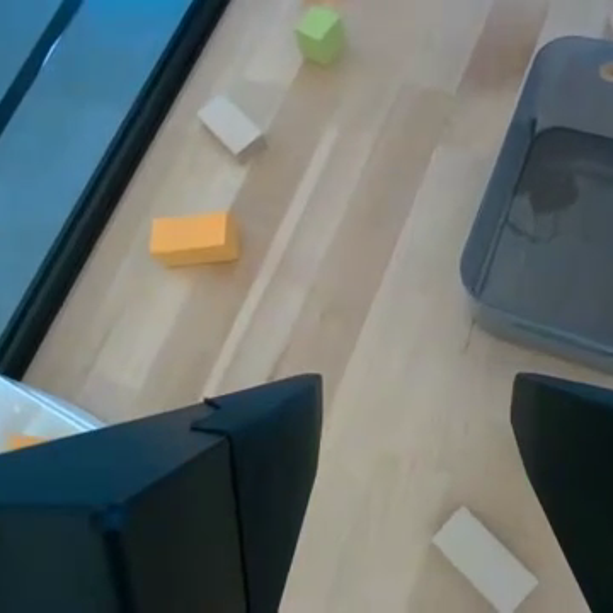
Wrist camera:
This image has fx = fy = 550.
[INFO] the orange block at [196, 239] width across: 0.035 metres.
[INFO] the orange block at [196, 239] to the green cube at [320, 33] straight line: 0.207 metres.
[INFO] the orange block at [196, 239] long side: 0.068 metres.
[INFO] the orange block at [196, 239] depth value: 0.418 metres.
